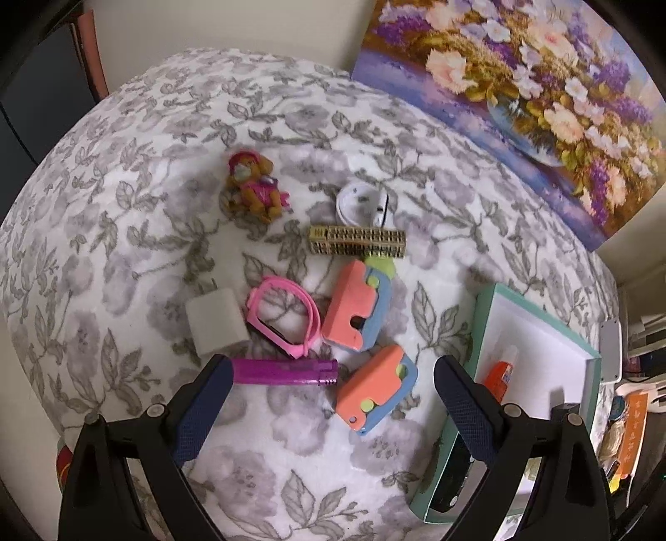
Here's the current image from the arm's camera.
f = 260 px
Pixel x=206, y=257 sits 20.7 cm from the camera.
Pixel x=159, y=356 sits 17.3 cm from the camera.
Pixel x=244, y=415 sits 17.2 cm from the camera.
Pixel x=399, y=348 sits 18.7 cm from the camera.
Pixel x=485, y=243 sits 26.2 cm from the camera.
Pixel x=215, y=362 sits 9.7 cm from the camera.
